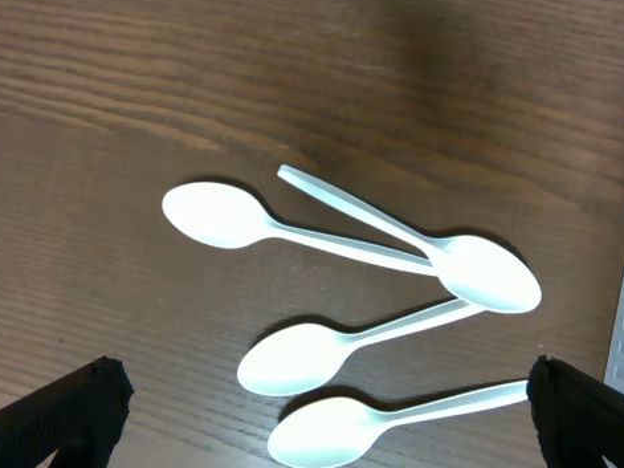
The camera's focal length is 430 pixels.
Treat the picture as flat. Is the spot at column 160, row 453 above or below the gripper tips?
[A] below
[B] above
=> A
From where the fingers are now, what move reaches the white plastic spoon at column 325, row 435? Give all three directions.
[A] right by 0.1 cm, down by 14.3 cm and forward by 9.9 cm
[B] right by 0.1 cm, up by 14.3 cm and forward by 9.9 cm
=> A
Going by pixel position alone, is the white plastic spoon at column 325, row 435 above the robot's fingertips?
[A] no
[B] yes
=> A
